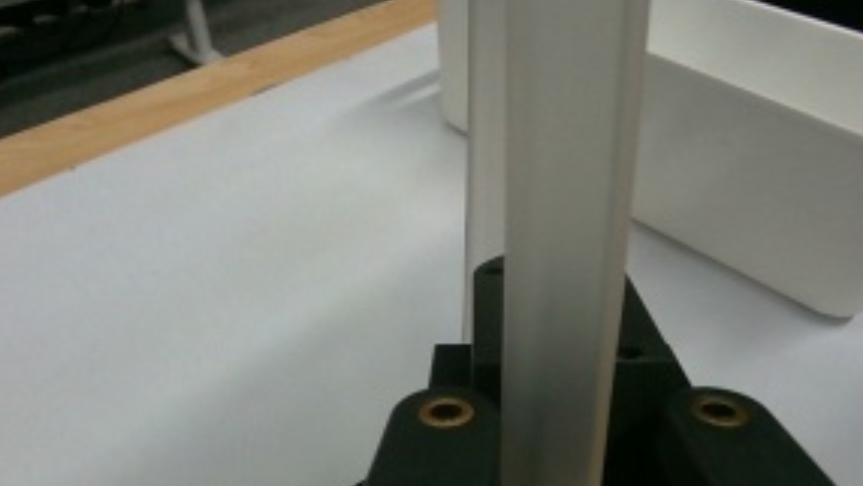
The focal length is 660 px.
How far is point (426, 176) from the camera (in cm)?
37.8
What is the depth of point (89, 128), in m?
0.43
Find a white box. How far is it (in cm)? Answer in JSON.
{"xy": [822, 131], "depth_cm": 26.2}
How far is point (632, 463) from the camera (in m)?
0.08
